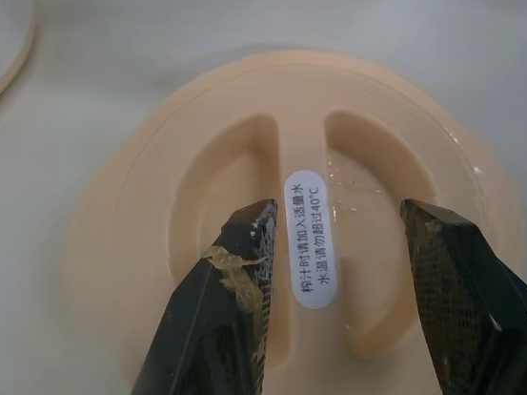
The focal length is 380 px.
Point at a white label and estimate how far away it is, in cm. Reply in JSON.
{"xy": [308, 218], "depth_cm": 10.2}
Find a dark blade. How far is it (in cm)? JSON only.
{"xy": [471, 328], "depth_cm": 6.3}
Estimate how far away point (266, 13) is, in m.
0.168
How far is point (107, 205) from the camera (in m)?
0.100
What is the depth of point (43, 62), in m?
0.155
